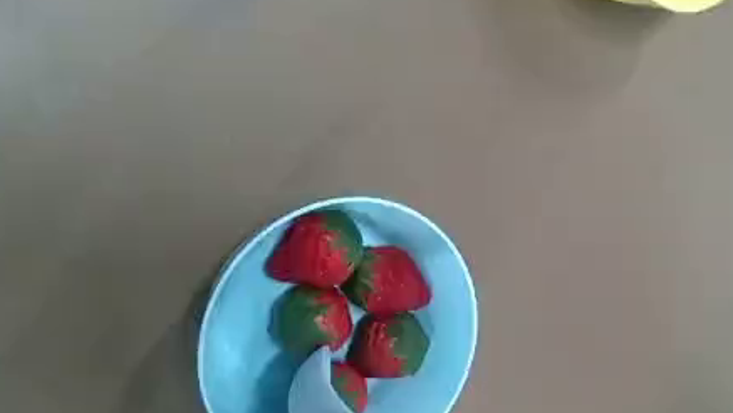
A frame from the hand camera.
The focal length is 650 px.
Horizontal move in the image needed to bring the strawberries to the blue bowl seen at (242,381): left.
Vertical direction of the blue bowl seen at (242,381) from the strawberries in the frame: down
